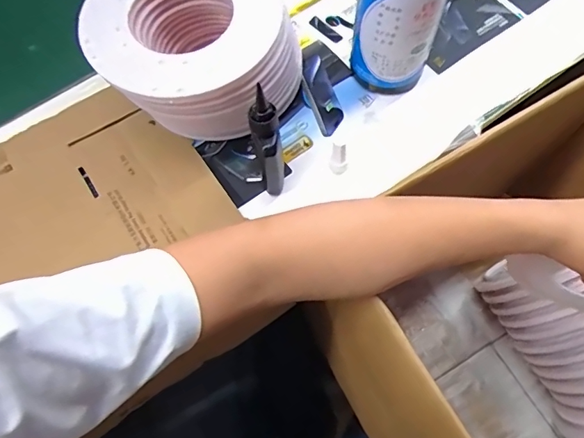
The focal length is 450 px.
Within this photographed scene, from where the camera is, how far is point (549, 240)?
369 millimetres

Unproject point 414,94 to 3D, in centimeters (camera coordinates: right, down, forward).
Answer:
(14.6, -14.9, 54.1)

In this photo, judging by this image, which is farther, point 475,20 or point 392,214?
point 475,20

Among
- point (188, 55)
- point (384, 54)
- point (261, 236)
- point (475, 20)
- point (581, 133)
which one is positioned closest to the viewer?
point (261, 236)

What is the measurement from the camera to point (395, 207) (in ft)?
1.166

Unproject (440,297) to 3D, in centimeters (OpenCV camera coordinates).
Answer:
(25.5, 13.5, 77.8)

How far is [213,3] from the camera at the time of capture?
1.625 feet

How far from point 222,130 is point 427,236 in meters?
0.252

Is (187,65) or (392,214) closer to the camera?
(392,214)

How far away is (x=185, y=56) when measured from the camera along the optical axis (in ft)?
1.367

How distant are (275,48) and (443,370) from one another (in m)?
0.573

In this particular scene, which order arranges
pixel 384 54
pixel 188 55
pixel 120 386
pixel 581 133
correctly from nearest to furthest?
pixel 120 386 → pixel 188 55 → pixel 384 54 → pixel 581 133

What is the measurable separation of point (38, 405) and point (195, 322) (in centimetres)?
10.2

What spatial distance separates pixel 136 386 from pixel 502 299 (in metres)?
0.553

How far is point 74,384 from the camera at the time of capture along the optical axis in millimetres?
278

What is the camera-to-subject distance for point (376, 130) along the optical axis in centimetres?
52.2

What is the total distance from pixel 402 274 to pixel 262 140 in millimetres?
167

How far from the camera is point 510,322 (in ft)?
2.188

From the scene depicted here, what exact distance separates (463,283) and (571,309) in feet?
0.649

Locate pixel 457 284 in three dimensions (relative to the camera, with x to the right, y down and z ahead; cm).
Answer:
(28.6, 11.4, 78.5)

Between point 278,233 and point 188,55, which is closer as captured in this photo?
point 278,233

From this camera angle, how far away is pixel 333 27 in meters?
0.578

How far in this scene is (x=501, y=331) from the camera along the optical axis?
75.8 centimetres
